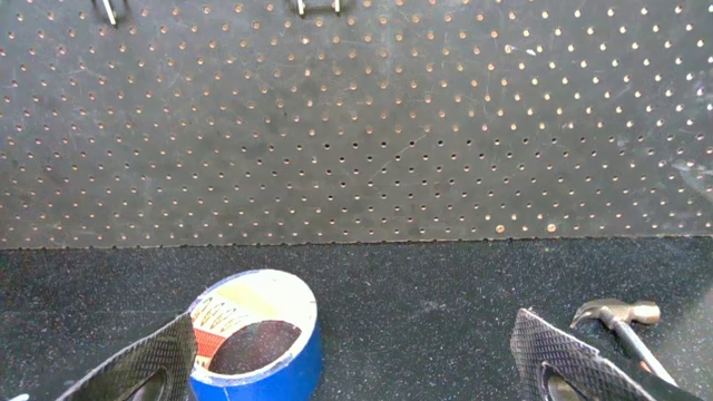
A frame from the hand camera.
Input: I need to know: is the spot at pixel 523,179 nearer the camera than the hammer at pixel 618,319 is? (Y/N)
Output: N
Input: Estimate depth: the blue tape roll at pixel 255,336.
Output: about 27.8 cm
Input: In terms of depth, which comes first from the camera: the spot at pixel 547,369 or the spot at pixel 514,154?
Output: the spot at pixel 547,369
Input: Is the gap between the camera and the spot at pixel 686,358 smaller than 17 cm? (Y/N)
Output: N
